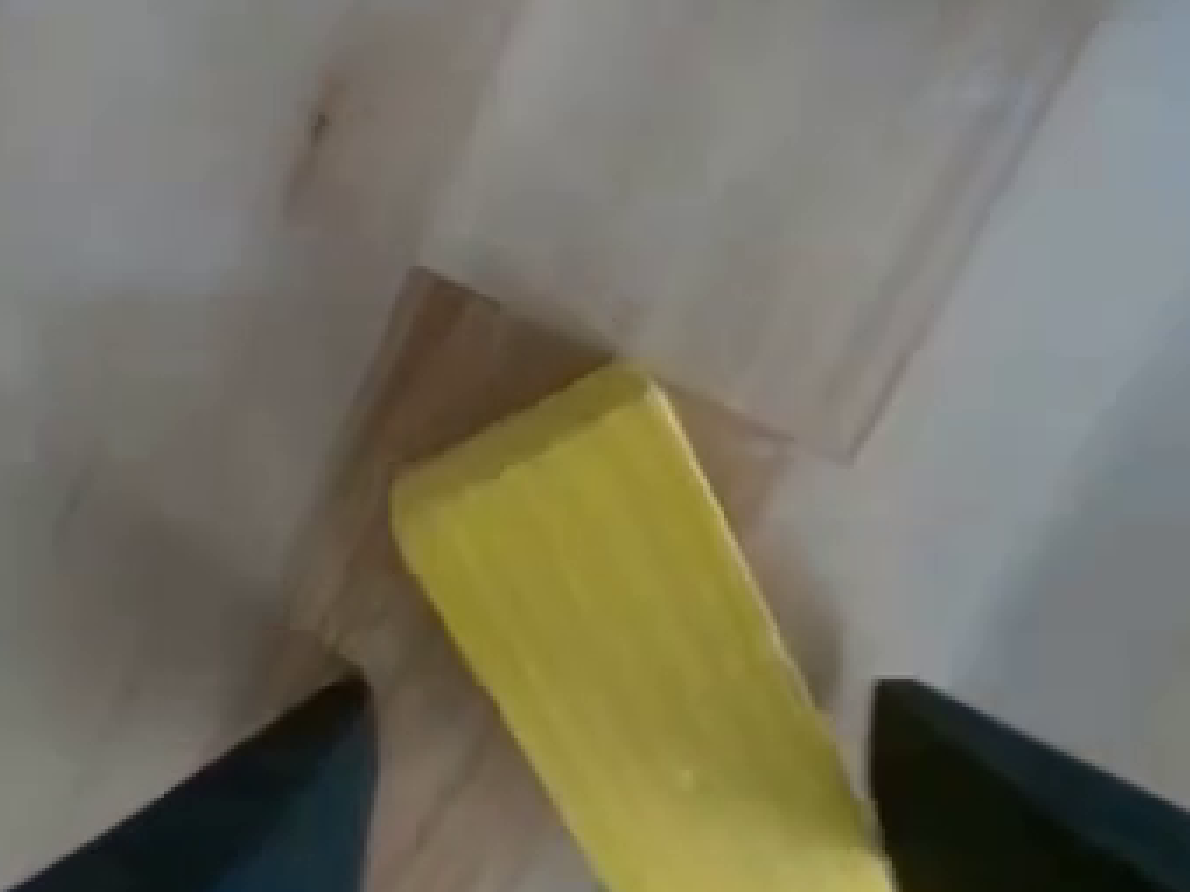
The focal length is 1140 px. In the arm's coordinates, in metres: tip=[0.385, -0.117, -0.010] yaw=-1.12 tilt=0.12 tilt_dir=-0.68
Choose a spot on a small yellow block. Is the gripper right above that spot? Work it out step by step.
Small yellow block: pixel (673, 725)
Going straight down, the gripper lands at: (634, 727)
Offset right in the image ~ -0.001 m
Offset up in the image ~ 0.009 m
Image right, in the arm's axes = (cos(yaw), sin(yaw)) = (cos(-1.12), sin(-1.12)) = (0.436, -0.900)
Image up, in the arm's axes = (-sin(yaw), cos(yaw)) = (0.900, 0.436)
Move = offset right * image right + offset up * image up = -0.001 * (0.436, -0.900) + 0.009 * (0.900, 0.436) = (0.008, 0.005) m
New position = tip + move = (0.385, -0.117) + (0.008, 0.005) = (0.393, -0.112) m
Length of the move = sqrt(0.008**2 + 0.005**2) = 0.009 m
Lined up (within 0.02 m)? 0.009 < 0.02, so yes
